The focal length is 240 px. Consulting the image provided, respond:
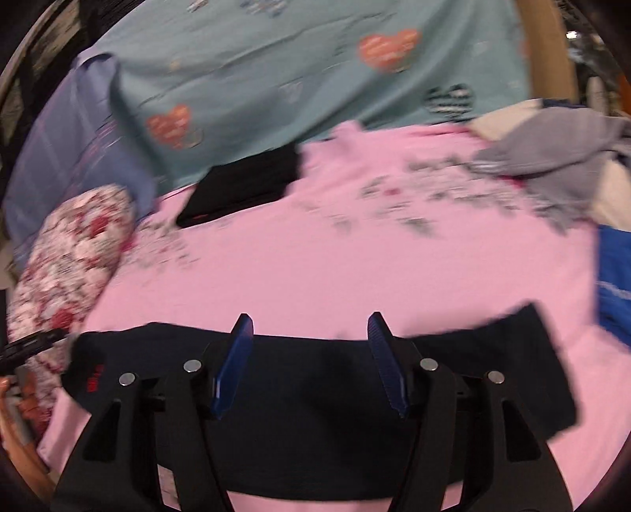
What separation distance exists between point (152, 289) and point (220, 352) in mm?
376

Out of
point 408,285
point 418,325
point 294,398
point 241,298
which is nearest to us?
point 294,398

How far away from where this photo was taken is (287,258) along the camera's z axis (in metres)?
0.326

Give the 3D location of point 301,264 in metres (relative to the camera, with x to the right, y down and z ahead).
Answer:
(-0.015, 0.009, 0.313)

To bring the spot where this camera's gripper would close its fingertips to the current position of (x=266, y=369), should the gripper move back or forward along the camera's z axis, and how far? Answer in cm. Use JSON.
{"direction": "forward", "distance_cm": 6.8}

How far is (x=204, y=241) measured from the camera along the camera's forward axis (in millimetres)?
411

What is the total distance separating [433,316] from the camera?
0.208 meters

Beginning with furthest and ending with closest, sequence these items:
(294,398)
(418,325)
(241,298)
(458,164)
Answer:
(458,164), (241,298), (418,325), (294,398)

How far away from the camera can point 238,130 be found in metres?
0.533

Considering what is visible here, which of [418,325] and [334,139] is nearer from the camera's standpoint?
[418,325]

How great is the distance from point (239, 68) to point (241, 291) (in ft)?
1.646

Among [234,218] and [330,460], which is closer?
[330,460]

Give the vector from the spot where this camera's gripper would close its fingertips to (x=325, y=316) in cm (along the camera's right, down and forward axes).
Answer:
(1.2, 2.4, 11.8)

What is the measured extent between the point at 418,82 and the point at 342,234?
1.534 ft

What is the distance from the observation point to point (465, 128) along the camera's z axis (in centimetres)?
44.3

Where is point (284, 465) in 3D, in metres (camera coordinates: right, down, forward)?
(-0.021, 0.155, 0.131)

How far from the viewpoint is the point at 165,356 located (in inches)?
8.92

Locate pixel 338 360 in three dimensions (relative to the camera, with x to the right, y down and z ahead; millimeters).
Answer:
(22, 86, 189)

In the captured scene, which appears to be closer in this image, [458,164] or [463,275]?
[463,275]

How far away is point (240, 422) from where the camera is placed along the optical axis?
0.161 m

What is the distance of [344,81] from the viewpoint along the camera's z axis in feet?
1.467

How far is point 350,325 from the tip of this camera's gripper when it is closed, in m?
0.110

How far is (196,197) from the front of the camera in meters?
0.477

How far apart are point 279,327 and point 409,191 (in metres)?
0.282

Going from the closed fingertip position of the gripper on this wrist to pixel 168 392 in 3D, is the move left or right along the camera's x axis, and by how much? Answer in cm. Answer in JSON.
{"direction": "left", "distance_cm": 4.7}

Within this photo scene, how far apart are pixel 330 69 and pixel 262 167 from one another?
286 mm

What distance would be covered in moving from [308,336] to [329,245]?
13.2 cm
